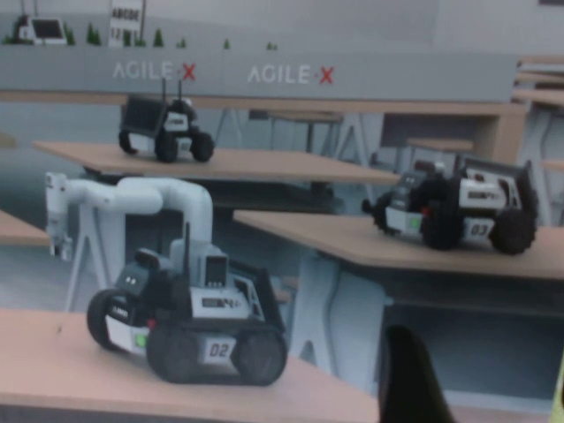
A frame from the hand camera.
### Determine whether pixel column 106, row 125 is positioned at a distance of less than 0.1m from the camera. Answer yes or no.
No

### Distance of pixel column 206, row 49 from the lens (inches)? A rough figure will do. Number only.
6

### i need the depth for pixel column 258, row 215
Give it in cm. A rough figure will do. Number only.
15

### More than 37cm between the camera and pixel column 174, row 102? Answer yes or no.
No

